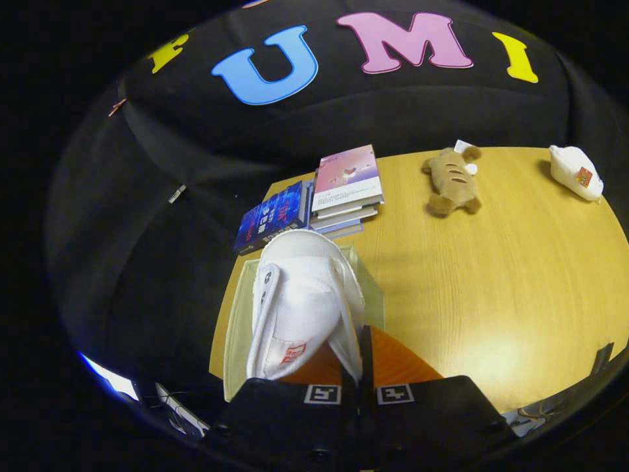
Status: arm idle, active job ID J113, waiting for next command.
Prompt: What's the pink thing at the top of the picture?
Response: It's a pink cut-out letter M on the dark cloth.

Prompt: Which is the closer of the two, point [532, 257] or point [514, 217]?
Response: Point [532, 257]

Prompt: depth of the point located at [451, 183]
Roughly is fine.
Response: 15 inches

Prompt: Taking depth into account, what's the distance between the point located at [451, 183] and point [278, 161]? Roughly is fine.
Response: 25 inches

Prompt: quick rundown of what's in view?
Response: Colorful letters, dark cloth, boxes, a bin, white cloth items, a brown plush, a wooden table, gripper fingers

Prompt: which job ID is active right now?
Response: J113

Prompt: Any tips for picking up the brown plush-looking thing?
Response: Close the fingers gently around its middle, since it looks soft and will squash.

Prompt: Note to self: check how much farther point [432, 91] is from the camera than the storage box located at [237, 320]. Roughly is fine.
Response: 6 inches

